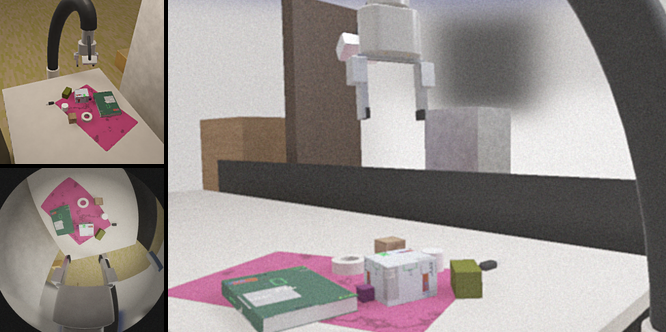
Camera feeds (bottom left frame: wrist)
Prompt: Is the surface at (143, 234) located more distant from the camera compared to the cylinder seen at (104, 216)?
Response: yes

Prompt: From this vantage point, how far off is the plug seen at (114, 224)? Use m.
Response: 0.285 metres

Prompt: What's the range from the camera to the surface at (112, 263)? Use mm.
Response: 1682 millimetres

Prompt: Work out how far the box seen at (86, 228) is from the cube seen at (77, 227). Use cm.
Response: 6.1 centimetres

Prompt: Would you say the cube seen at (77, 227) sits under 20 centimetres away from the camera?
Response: no

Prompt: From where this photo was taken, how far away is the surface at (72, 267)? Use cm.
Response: 188.6 centimetres

